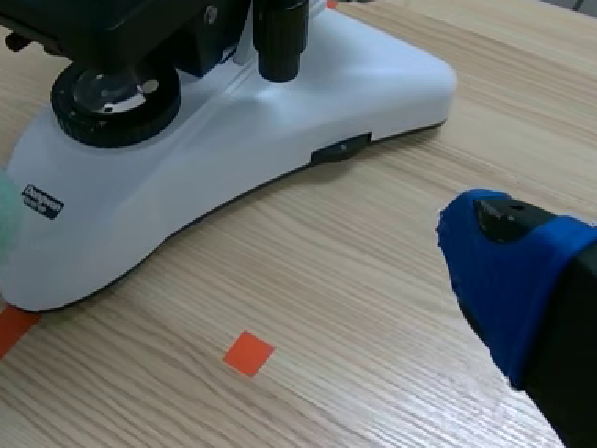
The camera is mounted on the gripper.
Compute the depth of the point at (426, 164) in camera coordinates.
=> Around 40.5 cm.
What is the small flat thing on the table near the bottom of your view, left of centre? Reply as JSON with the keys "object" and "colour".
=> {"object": "square marker", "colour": "orange-red"}
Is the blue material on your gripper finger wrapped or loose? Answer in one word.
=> Wrapped
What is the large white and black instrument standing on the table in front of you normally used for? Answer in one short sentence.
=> It is used to look at magnified views of very small things.
